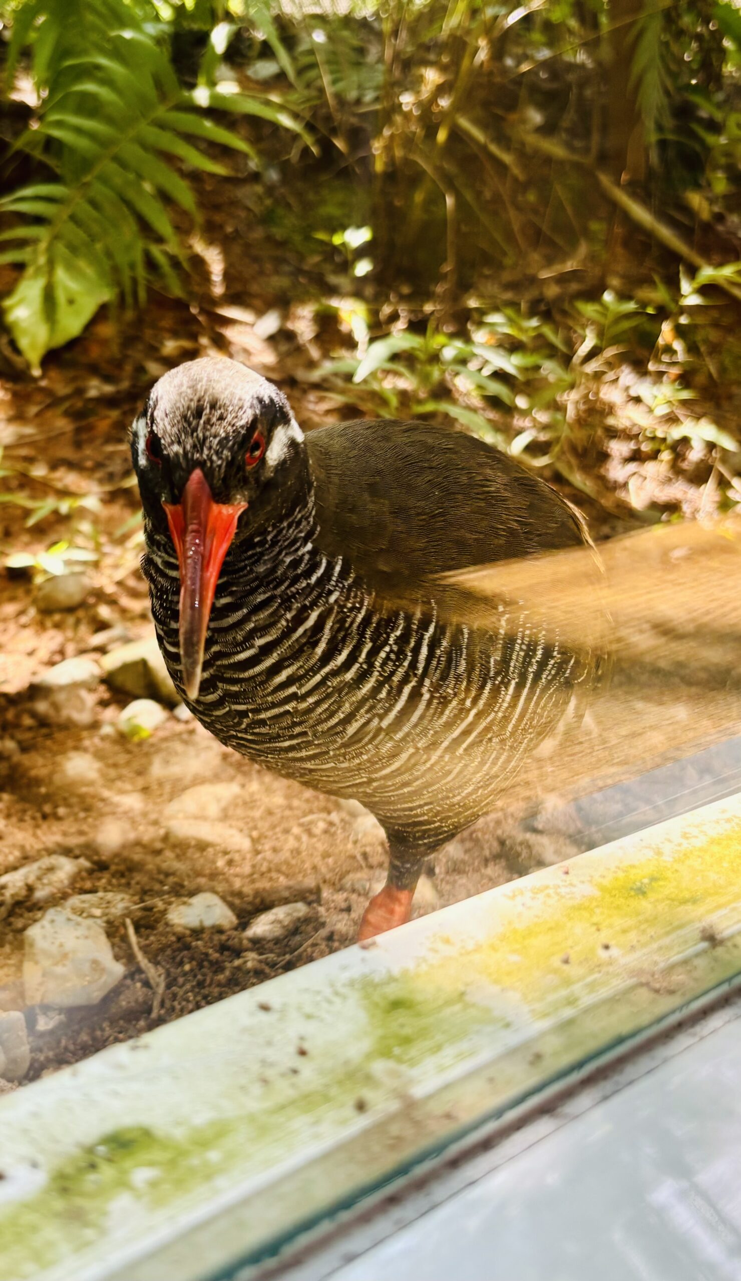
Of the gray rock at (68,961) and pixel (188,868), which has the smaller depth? the gray rock at (68,961)
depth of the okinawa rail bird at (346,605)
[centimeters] 29.8 cm
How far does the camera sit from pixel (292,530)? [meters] 0.295 m
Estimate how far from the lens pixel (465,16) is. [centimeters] 40.0 cm
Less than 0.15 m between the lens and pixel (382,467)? no
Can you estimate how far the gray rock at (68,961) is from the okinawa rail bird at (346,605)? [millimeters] 134 mm
